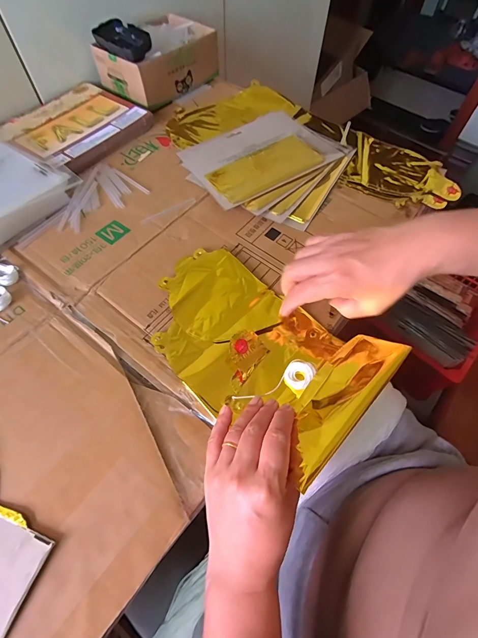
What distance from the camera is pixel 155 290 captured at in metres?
0.381

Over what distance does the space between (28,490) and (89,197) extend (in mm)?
363

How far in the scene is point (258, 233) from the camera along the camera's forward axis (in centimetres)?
42.9

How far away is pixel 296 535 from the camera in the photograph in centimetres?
34.4

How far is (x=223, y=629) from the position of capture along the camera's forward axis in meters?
0.220

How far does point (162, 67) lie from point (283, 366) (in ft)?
1.743

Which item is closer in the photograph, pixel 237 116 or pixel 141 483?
pixel 141 483

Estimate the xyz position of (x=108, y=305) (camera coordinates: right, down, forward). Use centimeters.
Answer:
(-14.8, -1.5, 36.9)

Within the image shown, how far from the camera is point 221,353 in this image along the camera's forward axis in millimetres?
346

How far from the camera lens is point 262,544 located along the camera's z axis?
0.233 m

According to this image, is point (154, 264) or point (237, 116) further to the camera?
point (237, 116)

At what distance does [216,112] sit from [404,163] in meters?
0.328

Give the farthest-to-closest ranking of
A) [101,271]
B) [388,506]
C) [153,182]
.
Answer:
[153,182] > [101,271] > [388,506]

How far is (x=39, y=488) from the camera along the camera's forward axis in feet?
0.914

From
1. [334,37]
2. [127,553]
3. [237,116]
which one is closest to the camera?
[127,553]

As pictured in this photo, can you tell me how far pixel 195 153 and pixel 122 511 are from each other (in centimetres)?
47.6

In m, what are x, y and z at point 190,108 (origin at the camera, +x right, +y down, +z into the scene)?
(-0.087, -0.377, 0.584)

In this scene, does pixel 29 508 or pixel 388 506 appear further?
pixel 388 506

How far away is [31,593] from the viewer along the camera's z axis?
248 millimetres

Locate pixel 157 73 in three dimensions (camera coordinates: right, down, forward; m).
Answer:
(-0.134, -0.403, 0.535)

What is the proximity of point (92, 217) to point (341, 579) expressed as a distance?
0.491 meters

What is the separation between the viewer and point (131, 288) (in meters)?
0.380

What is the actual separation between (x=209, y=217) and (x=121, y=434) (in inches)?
11.31
